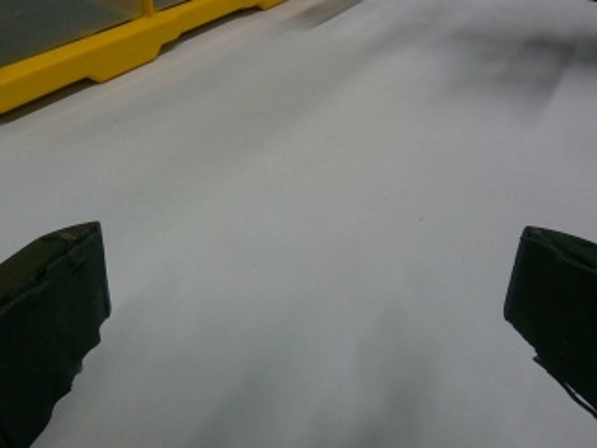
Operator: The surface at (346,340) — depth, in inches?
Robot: Somewhere near 5.9 inches.
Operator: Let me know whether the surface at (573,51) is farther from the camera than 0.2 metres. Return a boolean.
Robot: true
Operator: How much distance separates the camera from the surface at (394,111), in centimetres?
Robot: It's roughly 27.0 centimetres from the lens.
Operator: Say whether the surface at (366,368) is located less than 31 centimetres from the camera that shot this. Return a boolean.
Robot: true
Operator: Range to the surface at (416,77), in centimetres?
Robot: It's roughly 30.7 centimetres from the lens.
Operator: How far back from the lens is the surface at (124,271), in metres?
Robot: It's about 0.158 metres away.
